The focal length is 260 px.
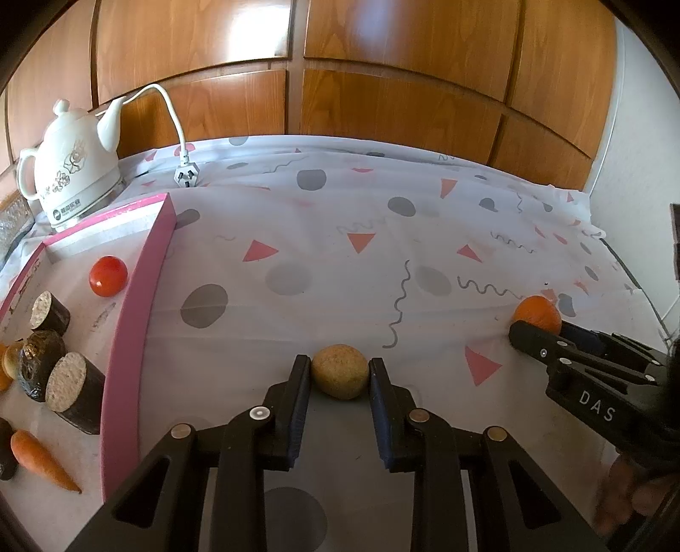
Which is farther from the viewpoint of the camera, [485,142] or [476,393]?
[485,142]

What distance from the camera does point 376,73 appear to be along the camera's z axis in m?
0.292

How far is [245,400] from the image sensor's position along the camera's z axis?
0.343 feet

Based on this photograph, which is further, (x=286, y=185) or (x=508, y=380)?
(x=286, y=185)

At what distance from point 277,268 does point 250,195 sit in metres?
0.102

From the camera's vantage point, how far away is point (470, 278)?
0.191 meters

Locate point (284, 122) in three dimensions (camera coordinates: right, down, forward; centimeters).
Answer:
(-8.4, -27.4, 34.1)

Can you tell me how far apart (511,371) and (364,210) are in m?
0.190

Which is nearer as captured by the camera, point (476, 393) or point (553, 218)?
point (476, 393)

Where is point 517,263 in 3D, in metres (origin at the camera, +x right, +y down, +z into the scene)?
(0.183, -0.032, 0.218)

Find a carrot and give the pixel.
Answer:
(41, 461)

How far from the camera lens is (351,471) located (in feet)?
0.290

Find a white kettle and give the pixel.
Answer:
[72,170]

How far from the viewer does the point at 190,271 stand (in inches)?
6.17

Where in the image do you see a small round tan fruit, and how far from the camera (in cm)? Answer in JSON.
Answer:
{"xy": [340, 377], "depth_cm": 10.7}

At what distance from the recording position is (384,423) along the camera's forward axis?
7.5cm

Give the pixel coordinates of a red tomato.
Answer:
[107, 276]

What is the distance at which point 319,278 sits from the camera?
16.9 centimetres

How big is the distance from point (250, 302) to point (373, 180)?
196 millimetres

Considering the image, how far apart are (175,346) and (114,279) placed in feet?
0.245

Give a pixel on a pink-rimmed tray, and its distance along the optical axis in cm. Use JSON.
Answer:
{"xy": [136, 323], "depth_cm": 10.5}

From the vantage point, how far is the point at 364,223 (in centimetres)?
22.8
